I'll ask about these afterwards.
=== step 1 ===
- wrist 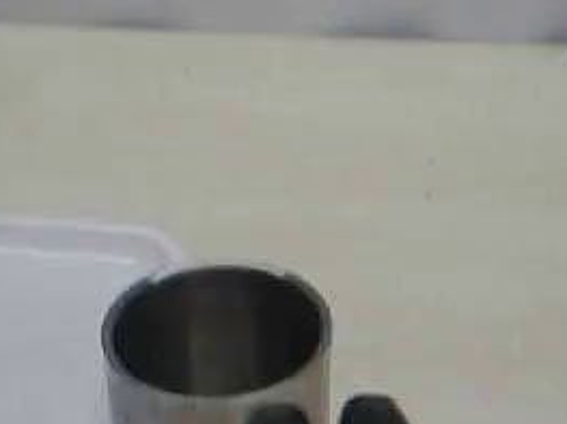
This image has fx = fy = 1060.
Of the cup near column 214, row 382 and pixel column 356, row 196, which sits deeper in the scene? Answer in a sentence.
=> Depth comparison of the cup near column 214, row 382 and pixel column 356, row 196: the farther is pixel column 356, row 196.
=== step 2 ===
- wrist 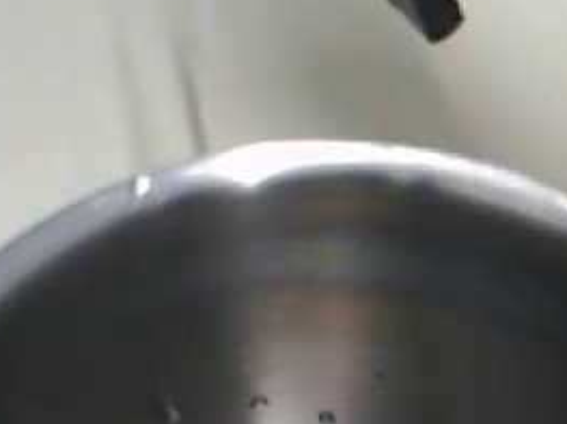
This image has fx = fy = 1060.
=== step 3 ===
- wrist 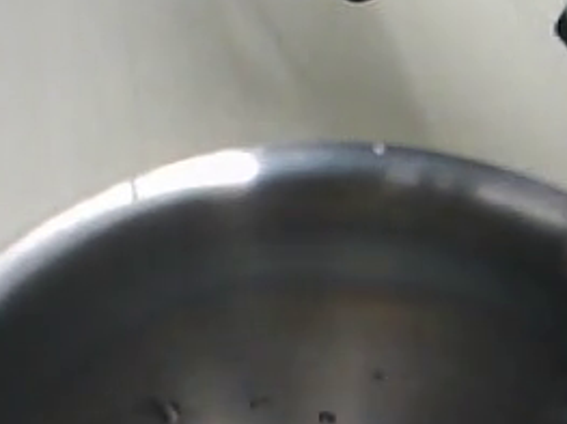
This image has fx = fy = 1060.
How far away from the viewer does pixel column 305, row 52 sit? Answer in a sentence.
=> The range from the camera to pixel column 305, row 52 is 282 millimetres.
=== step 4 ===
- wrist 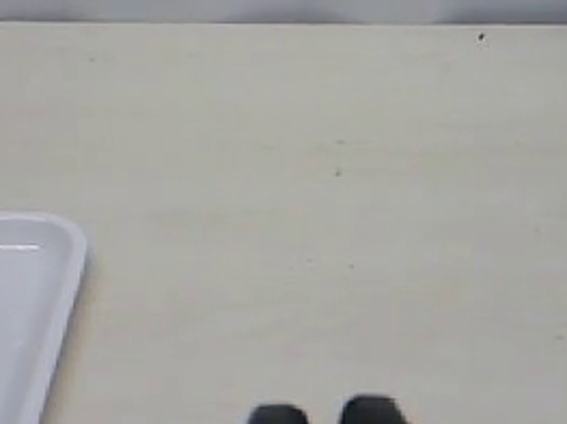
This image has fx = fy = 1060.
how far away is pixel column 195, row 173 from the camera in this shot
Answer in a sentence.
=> The camera is separated from pixel column 195, row 173 by 541 millimetres.
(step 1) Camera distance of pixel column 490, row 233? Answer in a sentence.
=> The distance between the camera and pixel column 490, row 233 comes out to 509 millimetres.
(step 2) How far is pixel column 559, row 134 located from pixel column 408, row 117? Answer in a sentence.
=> The segment joining pixel column 559, row 134 and pixel column 408, row 117 has a length of 38 millimetres.
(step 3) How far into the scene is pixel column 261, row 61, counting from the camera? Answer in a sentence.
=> The estimated depth of pixel column 261, row 61 from the camera is 279 millimetres.
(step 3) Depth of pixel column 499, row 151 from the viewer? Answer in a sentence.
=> Pixel column 499, row 151 lies at roughly 258 millimetres from the camera.
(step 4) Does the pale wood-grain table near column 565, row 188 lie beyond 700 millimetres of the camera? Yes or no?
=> no
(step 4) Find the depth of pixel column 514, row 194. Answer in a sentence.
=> Relative to the camera, pixel column 514, row 194 sits at a depth of 529 millimetres.
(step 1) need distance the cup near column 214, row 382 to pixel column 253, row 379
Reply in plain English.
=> Straight-line distance, the cup near column 214, row 382 to pixel column 253, row 379: 14 millimetres.
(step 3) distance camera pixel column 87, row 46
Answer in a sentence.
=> The camera is separated from pixel column 87, row 46 by 278 millimetres.
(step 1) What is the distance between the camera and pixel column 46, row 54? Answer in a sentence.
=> Measured from the camera, pixel column 46, row 54 is 670 millimetres away.
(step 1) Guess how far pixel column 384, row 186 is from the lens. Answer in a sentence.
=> Judging by eye, pixel column 384, row 186 is 543 millimetres from the camera.
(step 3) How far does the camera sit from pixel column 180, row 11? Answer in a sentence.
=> In camera coordinates, pixel column 180, row 11 has a depth of 293 millimetres.
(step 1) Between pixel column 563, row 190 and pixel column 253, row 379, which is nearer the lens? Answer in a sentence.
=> Measured from the camera, the closer of pixel column 253, row 379 and pixel column 563, row 190 is pixel column 253, row 379.
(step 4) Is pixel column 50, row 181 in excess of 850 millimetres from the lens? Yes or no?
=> no
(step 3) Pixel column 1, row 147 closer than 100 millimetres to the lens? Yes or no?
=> no
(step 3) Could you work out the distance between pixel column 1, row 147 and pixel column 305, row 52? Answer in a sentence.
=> From pixel column 1, row 147 to pixel column 305, row 52 it is 84 millimetres.
